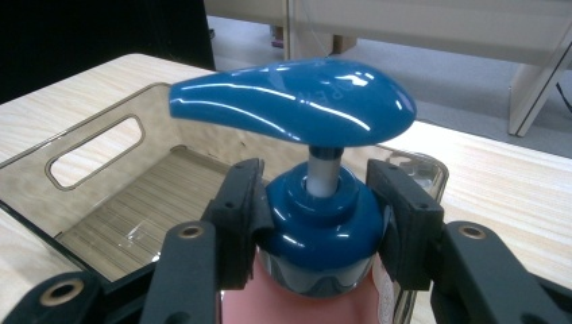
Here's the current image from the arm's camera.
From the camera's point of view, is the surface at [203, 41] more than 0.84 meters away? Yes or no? yes
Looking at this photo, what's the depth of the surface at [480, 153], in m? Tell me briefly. The depth is 0.31 meters.
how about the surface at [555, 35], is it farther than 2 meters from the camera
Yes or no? no
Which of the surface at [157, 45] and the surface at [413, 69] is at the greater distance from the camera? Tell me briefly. the surface at [413, 69]
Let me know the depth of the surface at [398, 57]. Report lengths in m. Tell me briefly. Roughly 2.13 meters from the viewpoint.
